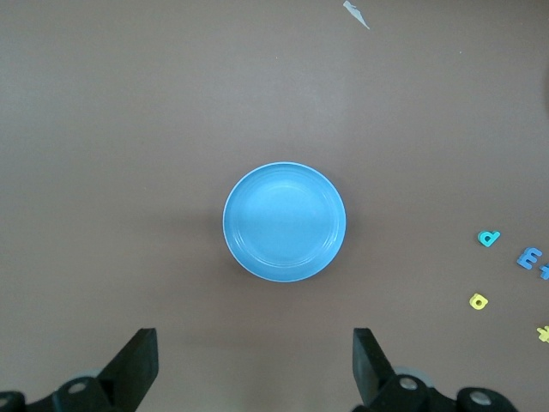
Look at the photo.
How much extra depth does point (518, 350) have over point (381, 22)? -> 9.6cm.
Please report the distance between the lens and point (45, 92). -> 51.9cm.
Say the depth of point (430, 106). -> 52.5cm.
